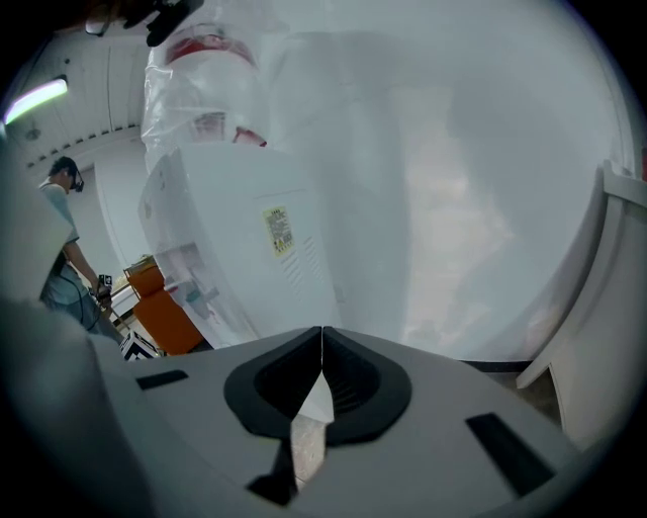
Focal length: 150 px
> So how far away from us is the spot at pixel (456, 259) in this picture in cm? Number only.
30.9
> the depth at the spot at pixel (420, 333) in cm? Number only.
45.0
> Please report the distance between the lens and the spot at pixel (385, 238). Use cm. Number only.
36.9
> Tell me how far into the scene the spot at pixel (373, 160) sits, measured from the camera. Use cm. Number only.
29.6
